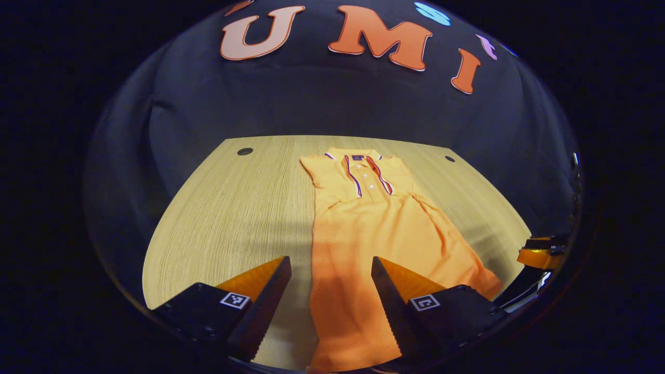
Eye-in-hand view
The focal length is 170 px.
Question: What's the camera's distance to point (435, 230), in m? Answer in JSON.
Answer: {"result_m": 0.290}

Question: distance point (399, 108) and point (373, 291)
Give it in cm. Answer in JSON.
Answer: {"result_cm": 67.9}

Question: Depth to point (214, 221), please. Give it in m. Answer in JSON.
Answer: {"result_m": 0.272}

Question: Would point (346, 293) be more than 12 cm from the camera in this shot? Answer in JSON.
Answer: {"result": true}

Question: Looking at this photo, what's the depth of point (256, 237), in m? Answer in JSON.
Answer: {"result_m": 0.261}

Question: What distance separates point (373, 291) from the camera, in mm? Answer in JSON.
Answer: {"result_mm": 200}

